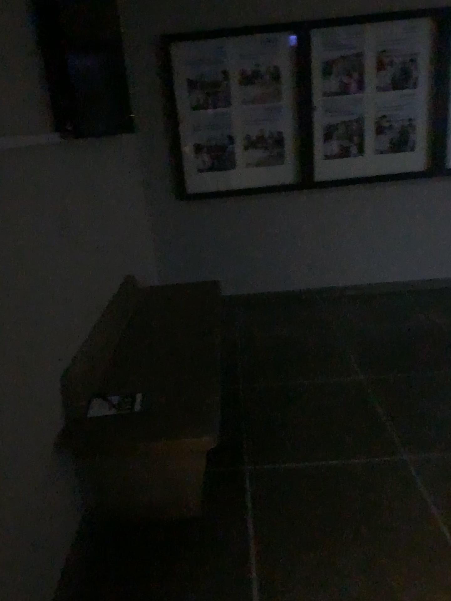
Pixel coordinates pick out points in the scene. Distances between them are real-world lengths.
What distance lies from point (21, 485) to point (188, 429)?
1.72 ft

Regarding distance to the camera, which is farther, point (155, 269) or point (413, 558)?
point (155, 269)

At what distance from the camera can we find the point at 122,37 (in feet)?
11.2

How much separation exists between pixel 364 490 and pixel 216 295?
4.56ft

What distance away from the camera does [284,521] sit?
6.03 ft

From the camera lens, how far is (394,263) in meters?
4.01

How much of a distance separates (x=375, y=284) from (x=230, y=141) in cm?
163

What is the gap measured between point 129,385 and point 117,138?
1.84 m

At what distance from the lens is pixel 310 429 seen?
236 cm

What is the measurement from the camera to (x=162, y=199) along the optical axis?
151 inches

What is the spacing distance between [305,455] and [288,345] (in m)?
1.12

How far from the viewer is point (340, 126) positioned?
145 inches

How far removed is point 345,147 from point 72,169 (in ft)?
7.39

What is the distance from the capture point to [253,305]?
12.9 ft

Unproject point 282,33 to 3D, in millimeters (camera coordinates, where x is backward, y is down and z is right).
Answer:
(-3443, -1804, 397)

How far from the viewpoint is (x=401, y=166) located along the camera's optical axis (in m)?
3.76

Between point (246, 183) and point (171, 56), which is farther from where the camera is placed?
point (246, 183)

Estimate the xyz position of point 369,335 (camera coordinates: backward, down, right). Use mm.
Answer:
(-3260, 274, 944)

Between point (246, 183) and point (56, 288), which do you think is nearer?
point (56, 288)

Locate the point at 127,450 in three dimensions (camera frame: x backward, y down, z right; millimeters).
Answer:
(-1649, 519, -323)

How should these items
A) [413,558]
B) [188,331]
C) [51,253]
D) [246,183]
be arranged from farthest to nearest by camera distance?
[246,183], [188,331], [51,253], [413,558]

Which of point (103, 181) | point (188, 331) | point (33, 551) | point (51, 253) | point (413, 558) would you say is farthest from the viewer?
point (103, 181)

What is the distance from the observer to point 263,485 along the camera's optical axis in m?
2.03
